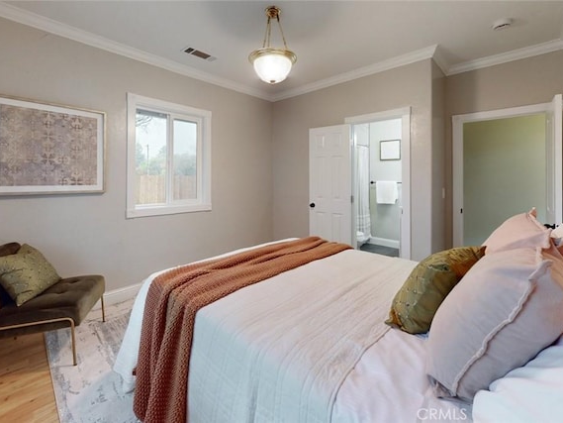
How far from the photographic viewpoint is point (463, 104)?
3.48m

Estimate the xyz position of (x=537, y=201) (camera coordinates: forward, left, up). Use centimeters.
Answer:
(442, -384, 15)

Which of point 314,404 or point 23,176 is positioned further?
point 23,176

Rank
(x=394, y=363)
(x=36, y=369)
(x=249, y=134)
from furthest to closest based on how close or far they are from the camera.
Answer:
(x=249, y=134) > (x=36, y=369) > (x=394, y=363)

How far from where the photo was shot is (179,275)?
1598mm

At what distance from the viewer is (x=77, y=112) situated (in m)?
2.68

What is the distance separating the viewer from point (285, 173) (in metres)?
4.60

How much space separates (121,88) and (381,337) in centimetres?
333

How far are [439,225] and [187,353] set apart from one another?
126 inches

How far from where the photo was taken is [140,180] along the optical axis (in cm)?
331

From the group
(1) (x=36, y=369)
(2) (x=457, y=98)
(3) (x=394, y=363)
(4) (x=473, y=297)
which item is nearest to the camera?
(4) (x=473, y=297)

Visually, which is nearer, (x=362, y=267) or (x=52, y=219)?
(x=362, y=267)

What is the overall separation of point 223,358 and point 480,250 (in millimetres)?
1146

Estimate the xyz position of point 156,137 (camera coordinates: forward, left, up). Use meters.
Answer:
(3.47, 1.52, 0.90)

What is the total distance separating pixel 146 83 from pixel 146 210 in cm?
143

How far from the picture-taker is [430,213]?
3.21m

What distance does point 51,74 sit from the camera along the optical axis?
2.56 m

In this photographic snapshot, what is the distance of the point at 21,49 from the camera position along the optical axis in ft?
7.87

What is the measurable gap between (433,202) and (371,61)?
178 centimetres

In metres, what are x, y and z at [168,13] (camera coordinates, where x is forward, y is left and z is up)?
(2.43, 0.96, 1.68)

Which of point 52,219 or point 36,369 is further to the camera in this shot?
point 52,219

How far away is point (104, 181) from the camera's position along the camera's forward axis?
2.88 metres

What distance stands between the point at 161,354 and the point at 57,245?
2049 mm
